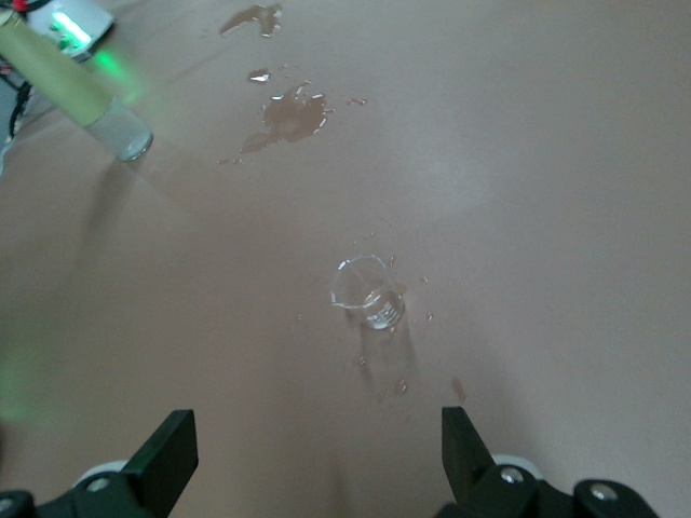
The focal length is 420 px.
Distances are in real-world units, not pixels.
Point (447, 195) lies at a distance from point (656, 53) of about 0.248 m.
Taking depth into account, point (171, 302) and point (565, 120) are 0.483 m apart.
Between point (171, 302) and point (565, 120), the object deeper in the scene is point (171, 302).
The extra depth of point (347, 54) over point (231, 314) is 0.150 m.
